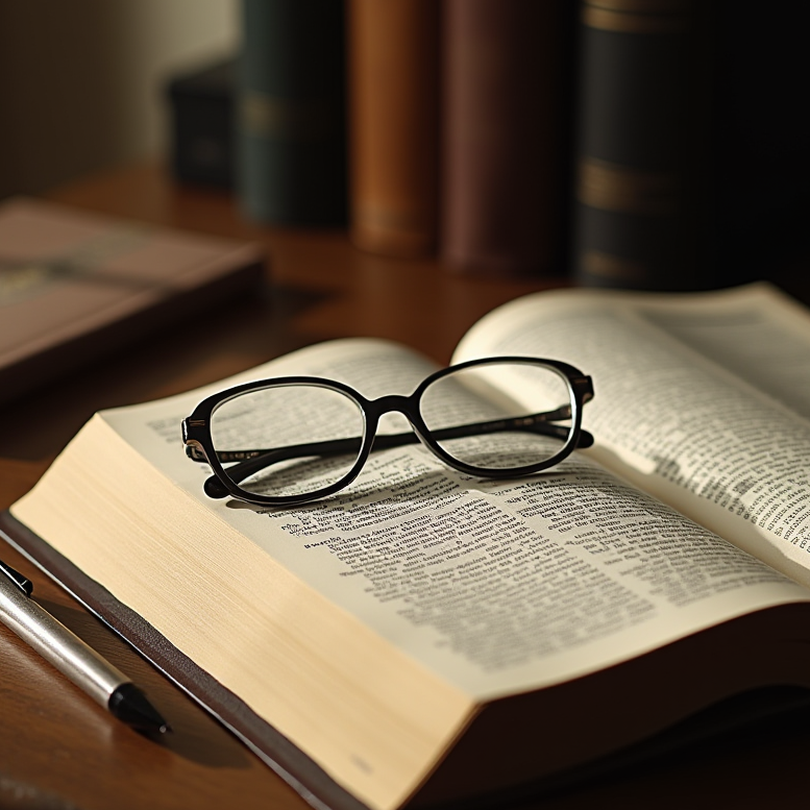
deeper object, the silver pen vs the small dark box	the small dark box
the black eyeglass frame overall length	0.135m
the eyeglasses long side	0.138m
3D dist the small dark box at (203, 124) to the black eyeglass frame at (374, 440)	0.488m
